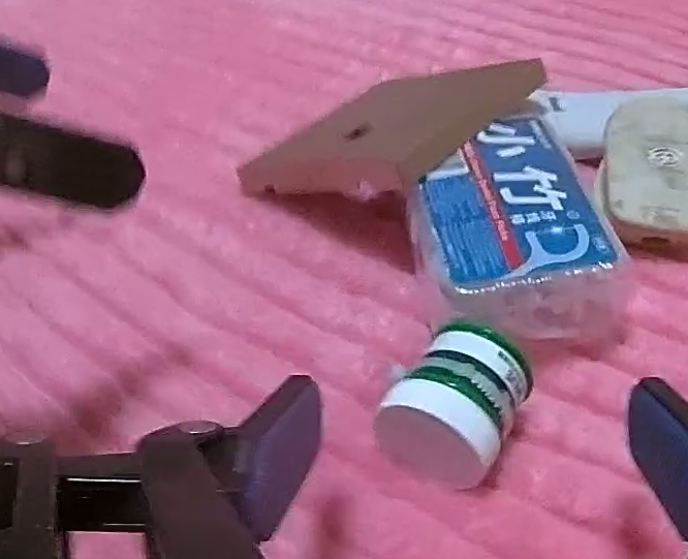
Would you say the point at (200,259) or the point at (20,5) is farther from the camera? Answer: The point at (20,5).
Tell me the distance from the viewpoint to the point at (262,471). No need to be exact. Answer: Roughly 4 in.
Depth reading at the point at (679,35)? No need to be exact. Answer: Roughly 13 in.
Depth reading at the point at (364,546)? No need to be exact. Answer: Roughly 7 in.
